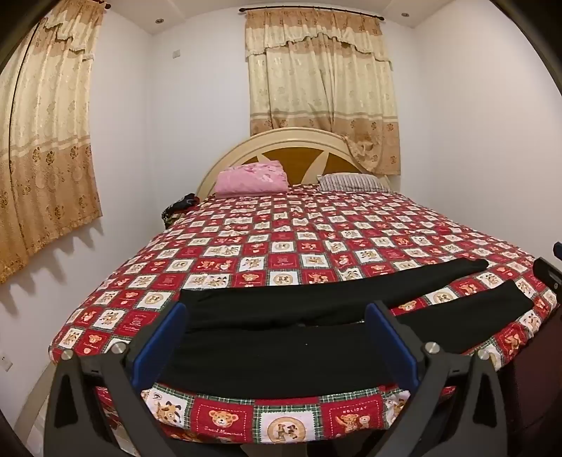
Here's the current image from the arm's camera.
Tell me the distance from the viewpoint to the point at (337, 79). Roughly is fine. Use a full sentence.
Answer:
The camera sees the point at (337, 79) at a depth of 155 cm.
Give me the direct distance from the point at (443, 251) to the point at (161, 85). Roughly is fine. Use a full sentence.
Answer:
The vector from the point at (443, 251) to the point at (161, 85) has a length of 263 cm.
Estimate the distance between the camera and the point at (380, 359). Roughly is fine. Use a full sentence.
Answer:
The point at (380, 359) sits 28 cm from the camera.
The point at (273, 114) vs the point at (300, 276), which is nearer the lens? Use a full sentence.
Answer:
Between the point at (273, 114) and the point at (300, 276), the one that comes first in depth is the point at (300, 276).
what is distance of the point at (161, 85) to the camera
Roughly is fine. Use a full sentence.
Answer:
From the lens, the point at (161, 85) is about 158 cm away.
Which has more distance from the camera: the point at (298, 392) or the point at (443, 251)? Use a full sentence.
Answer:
Out of the point at (443, 251) and the point at (298, 392), the one further from the camera is the point at (443, 251).
